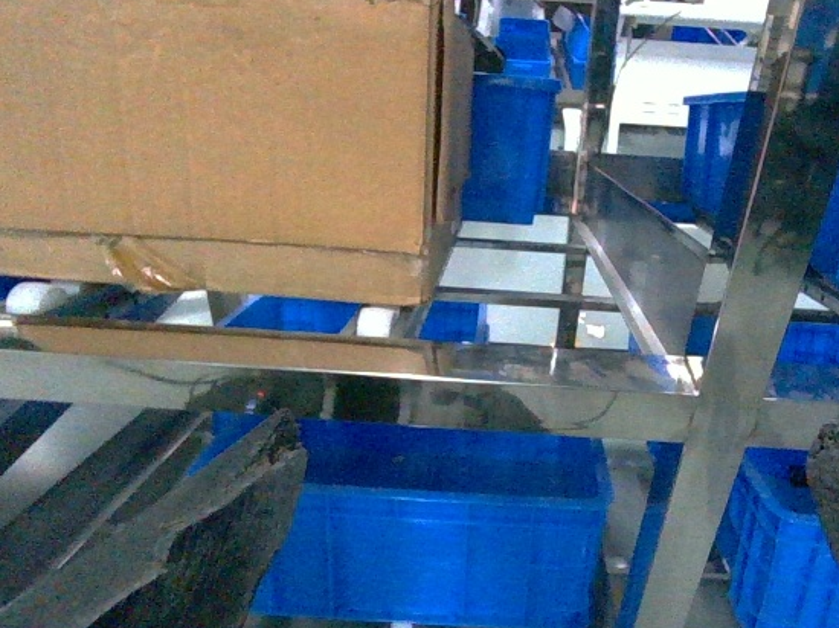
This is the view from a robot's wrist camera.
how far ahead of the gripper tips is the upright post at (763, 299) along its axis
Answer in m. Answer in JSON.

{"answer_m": 0.198}

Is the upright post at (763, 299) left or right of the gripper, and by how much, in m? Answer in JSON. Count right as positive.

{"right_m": 0.126}

